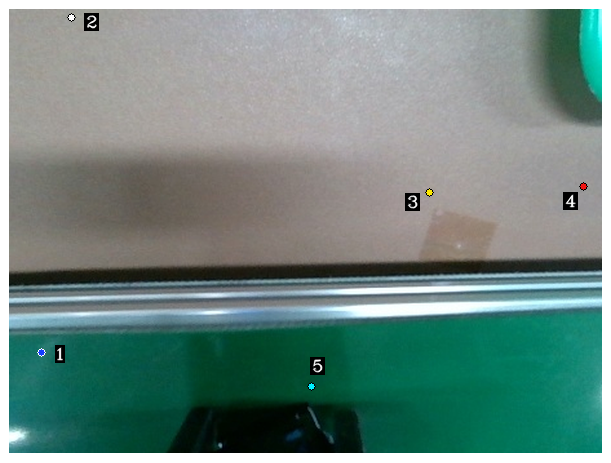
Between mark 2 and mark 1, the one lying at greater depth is mark 2.
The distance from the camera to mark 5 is 15.1 centimeters.
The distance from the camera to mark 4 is 21.3 centimeters.
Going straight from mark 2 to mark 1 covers 11.9 centimeters.
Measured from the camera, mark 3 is 20.9 centimeters away.
